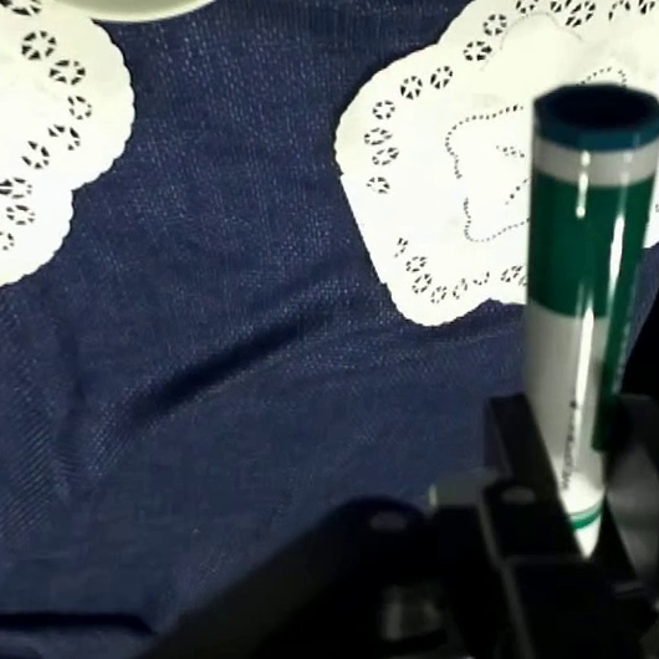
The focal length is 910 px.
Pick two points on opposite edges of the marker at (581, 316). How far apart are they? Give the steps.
Physical size ~ 1.7 cm
Edge pixels: (526, 308), (630, 324)
Size in the image = sqrt((630 - 526)**2 + (324 - 308)**2) = 105 px
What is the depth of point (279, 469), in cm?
68.6
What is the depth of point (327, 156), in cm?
45.4
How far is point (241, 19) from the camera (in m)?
0.381
